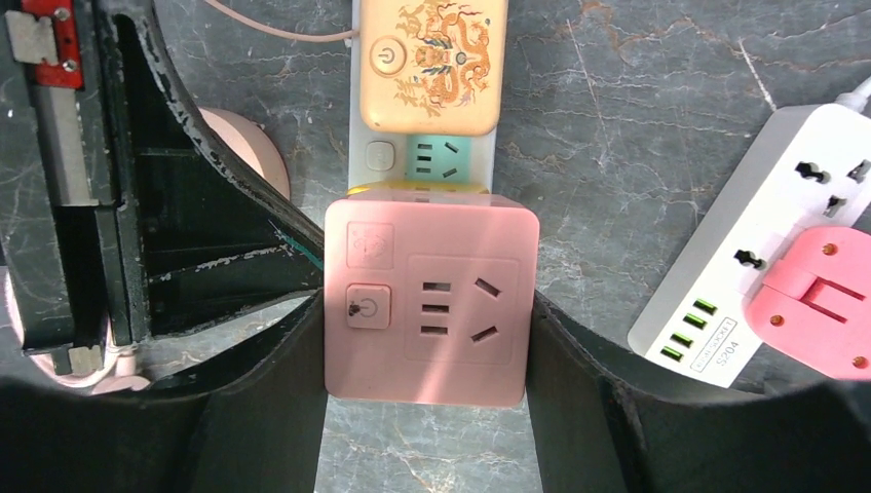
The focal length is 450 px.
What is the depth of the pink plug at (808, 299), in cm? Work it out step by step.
True span ≈ 6.4 cm
Opposite edges: (808, 230), (808, 365)
Apparent span = 365 - 230 = 135 px
Distance from the camera = focal length · true span / apparent span = 450 · 6.4 / 135 = 21.3 cm
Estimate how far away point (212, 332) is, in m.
0.313
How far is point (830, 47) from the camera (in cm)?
22.6
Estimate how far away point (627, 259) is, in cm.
26.4
